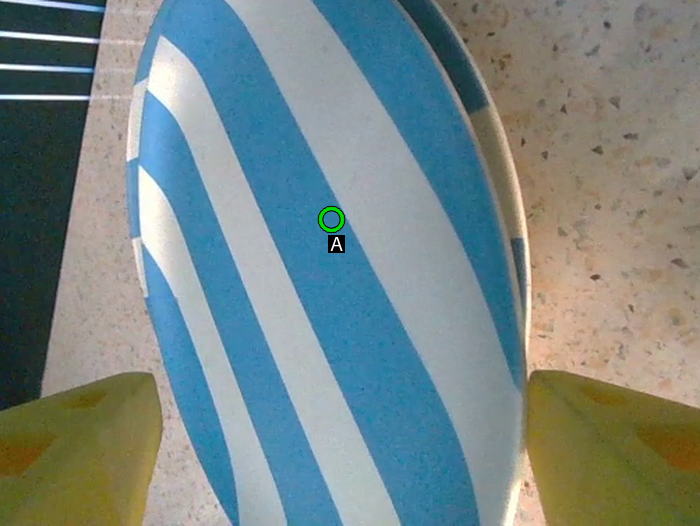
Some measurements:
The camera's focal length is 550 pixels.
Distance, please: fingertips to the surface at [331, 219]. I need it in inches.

That's about 3 in.

